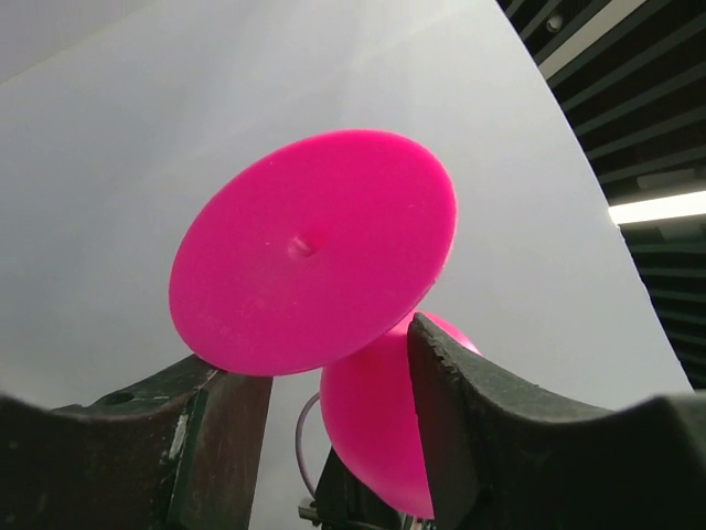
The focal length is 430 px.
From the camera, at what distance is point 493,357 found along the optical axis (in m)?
0.66

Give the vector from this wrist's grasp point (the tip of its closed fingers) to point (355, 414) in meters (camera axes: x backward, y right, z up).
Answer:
(-0.007, 0.006, -0.034)

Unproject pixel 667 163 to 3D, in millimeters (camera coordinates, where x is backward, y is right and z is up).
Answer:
(-2197, 1662, 535)

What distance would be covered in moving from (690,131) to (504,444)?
2.60m

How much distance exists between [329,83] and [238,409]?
2.060ft

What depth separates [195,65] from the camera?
65.5 cm

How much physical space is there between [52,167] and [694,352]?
374.5 cm

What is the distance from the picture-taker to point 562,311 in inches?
25.91

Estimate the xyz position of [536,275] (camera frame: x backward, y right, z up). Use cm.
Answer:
(-65.5, 29.1, -1.1)

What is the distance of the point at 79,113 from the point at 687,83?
232.4cm

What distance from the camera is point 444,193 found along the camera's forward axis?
0.11m

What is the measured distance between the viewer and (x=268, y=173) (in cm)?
12.9

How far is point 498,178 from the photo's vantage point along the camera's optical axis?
0.65m

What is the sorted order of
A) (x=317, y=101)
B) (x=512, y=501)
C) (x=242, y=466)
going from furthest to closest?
(x=317, y=101) → (x=242, y=466) → (x=512, y=501)

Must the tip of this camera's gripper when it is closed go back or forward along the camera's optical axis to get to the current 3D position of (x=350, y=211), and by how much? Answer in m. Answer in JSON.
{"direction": "back", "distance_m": 0.038}

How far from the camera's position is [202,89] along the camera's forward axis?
0.65 m

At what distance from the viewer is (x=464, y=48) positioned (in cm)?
65.3

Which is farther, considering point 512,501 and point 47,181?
point 47,181

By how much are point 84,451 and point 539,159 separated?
0.71 meters

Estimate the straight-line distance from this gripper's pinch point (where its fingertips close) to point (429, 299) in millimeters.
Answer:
522

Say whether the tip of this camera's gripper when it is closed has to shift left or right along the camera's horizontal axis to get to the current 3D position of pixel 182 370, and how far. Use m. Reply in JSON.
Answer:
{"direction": "left", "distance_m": 0.033}

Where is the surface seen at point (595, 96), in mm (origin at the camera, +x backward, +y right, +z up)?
(-2389, 1398, 957)

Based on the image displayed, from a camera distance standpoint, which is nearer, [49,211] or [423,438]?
[423,438]

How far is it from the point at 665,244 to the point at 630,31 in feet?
3.94

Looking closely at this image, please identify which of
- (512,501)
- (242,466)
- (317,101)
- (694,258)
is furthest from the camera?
(694,258)

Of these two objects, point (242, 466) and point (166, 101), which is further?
point (166, 101)

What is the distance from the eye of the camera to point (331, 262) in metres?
0.10
